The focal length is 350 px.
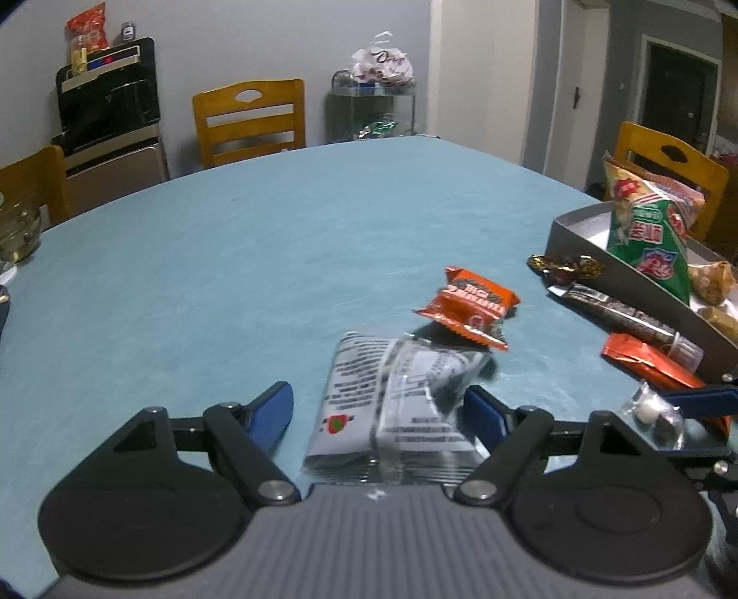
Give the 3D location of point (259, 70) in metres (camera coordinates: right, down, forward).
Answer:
(-0.478, -0.979, 1.100)

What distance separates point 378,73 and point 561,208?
1118mm

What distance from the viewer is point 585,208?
29.4cm

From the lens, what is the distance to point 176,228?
1.084 ft

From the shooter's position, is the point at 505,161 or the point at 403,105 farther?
the point at 403,105

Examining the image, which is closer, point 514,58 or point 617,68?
point 514,58

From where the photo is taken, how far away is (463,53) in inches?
62.60

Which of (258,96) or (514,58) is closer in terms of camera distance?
(258,96)

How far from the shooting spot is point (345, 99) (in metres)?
1.275

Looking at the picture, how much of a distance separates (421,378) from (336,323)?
86mm

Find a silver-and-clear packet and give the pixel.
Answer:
[392, 396]

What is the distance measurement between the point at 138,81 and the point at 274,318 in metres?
1.266

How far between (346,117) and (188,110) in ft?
2.229

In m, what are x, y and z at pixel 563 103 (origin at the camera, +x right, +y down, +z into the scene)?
(1.776, -1.955, 2.470)

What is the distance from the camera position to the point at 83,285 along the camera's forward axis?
0.818ft

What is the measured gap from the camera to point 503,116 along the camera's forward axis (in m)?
2.076

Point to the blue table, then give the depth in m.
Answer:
(231, 277), 0.253 m

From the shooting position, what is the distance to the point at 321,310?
223mm

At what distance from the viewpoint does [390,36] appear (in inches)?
42.45

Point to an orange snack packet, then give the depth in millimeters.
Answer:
[466, 309], 189 millimeters
